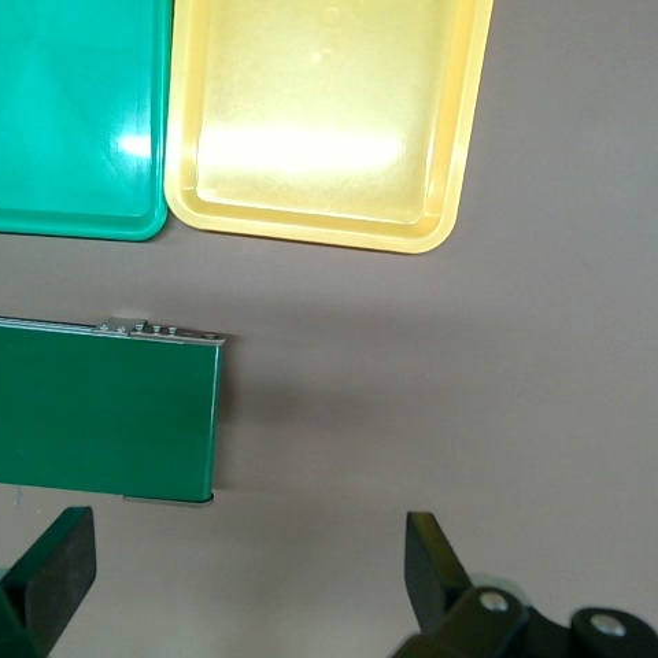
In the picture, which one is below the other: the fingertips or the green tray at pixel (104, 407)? the fingertips
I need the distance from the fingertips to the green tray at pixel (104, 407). 345 mm
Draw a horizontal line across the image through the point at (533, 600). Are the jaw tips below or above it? above
